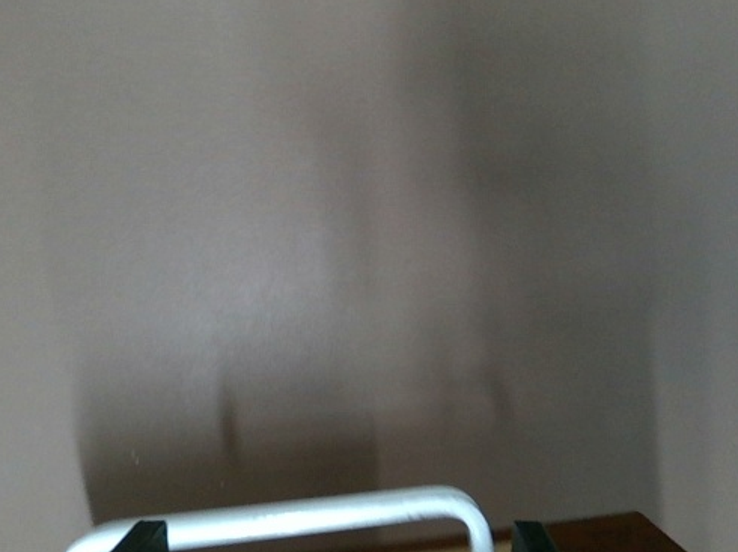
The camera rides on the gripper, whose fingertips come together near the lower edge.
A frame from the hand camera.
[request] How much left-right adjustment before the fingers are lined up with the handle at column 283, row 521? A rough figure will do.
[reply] left: 3 cm
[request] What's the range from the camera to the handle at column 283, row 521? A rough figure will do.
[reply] 23 cm
